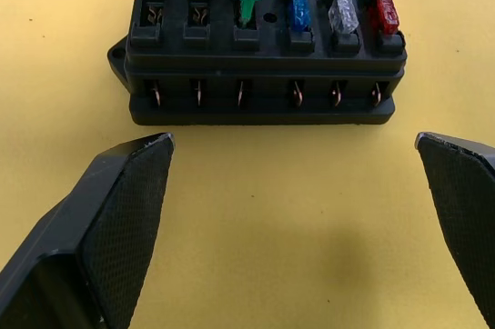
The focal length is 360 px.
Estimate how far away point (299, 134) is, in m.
0.13
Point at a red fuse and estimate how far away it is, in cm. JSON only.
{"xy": [386, 10], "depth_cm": 11.8}
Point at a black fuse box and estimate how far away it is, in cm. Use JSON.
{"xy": [194, 67], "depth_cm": 11.1}
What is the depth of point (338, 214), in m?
0.11
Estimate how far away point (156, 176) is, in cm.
8.7
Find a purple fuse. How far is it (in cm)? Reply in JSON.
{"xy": [299, 4], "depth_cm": 11.4}
